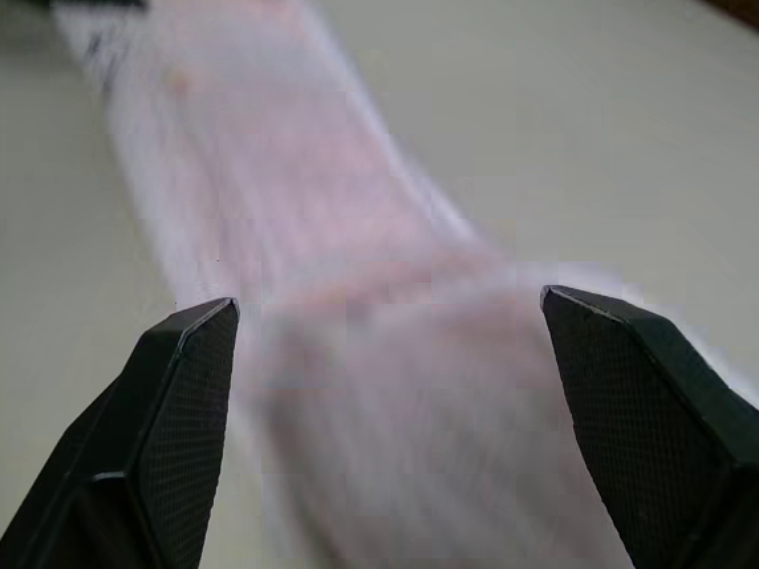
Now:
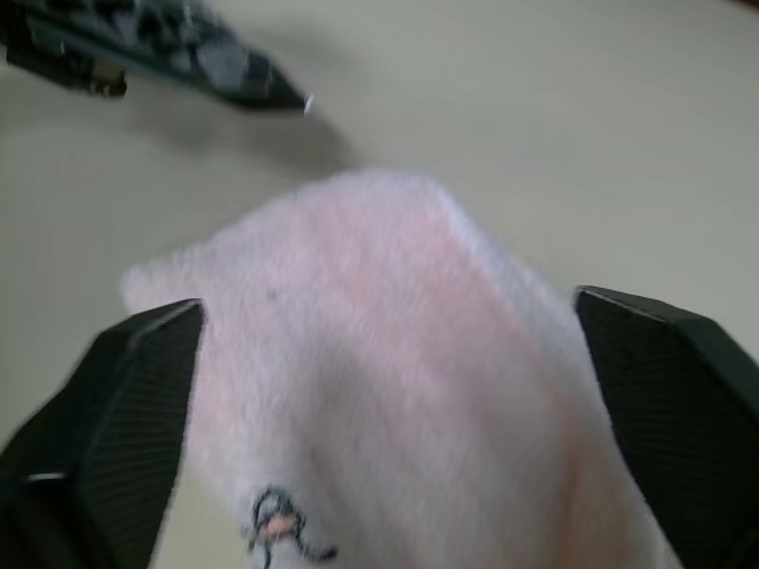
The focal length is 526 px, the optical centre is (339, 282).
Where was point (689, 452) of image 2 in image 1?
on the gripper
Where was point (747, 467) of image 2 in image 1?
on the gripper
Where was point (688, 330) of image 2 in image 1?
on the gripper
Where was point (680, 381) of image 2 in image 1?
on the gripper
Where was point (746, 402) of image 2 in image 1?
on the gripper
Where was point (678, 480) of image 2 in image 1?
on the gripper
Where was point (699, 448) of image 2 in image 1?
on the gripper
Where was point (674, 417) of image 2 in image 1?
on the gripper
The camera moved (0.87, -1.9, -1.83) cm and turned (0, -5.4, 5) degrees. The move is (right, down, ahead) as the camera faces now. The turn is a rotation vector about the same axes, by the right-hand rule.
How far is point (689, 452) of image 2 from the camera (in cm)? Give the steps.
Match in image 1: it moves with the camera, so can't triangulate
Estimated depth ≈ 7.0 cm
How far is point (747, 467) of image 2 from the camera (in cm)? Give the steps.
Match in image 1: it moves with the camera, so can't triangulate
Estimated depth ≈ 6.0 cm
